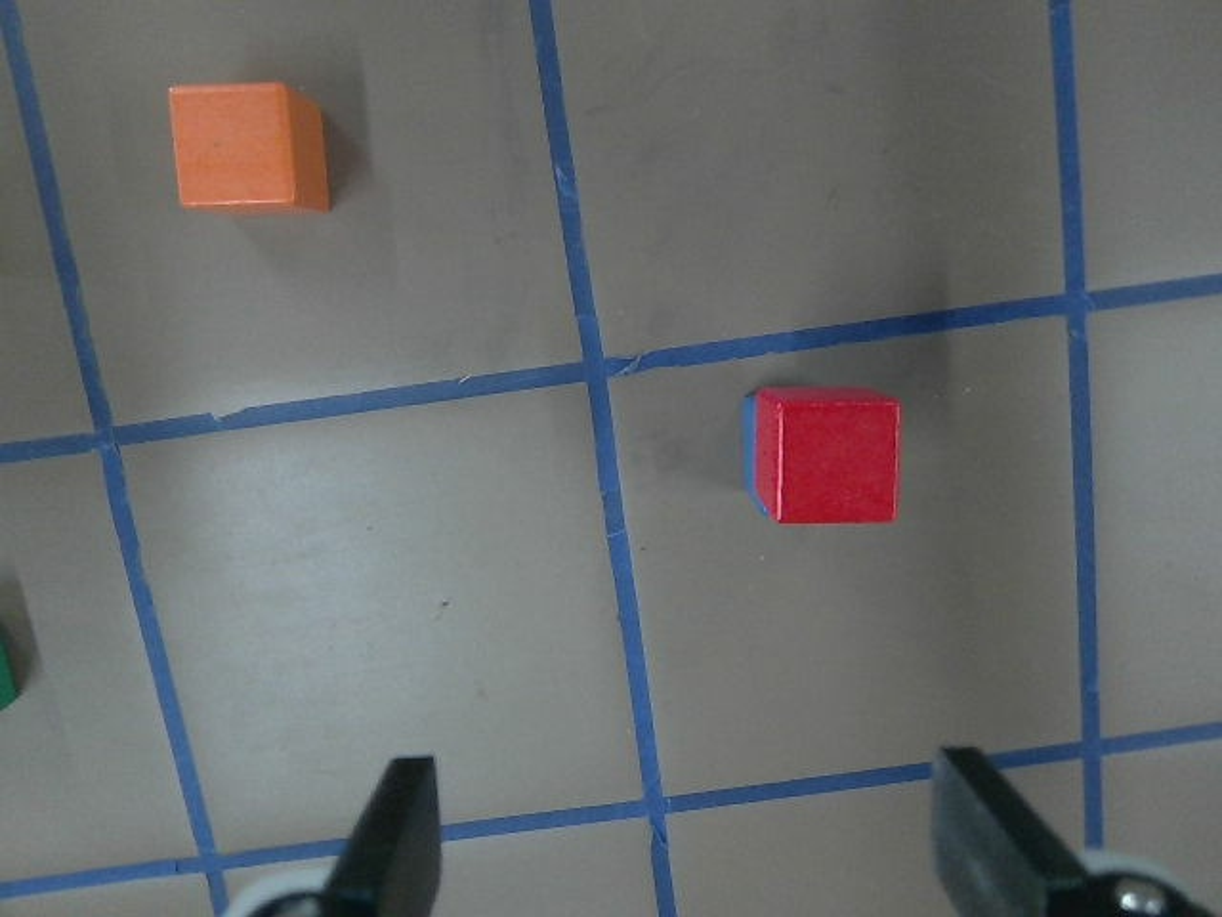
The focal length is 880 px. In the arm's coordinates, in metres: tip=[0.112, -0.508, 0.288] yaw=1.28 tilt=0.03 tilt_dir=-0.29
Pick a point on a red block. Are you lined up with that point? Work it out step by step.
Red block: at (821, 444)
Going straight down, the gripper lands at: (640, 504)
Offset right in the image ~ 0.068 m
Offset up in the image ~ 0.040 m
Image right, in the arm's axes = (cos(yaw), sin(yaw)) = (cos(1.28), sin(1.28)) = (0.287, 0.958)
Image up, in the arm's axes = (-sin(yaw), cos(yaw)) = (-0.958, 0.287)
Move = offset right * image right + offset up * image up = 0.068 * (0.287, 0.958) + 0.040 * (-0.958, 0.287) = (-0.019, 0.077) m
Target = tip + move = (0.112, -0.508) + (-0.019, 0.077) = (0.093, -0.431) m
Length of the move = sqrt((-0.019)**2 + 0.077**2) = 0.079 m
Lined up (within 0.02 m)? 0.079 >= 0.02, so no
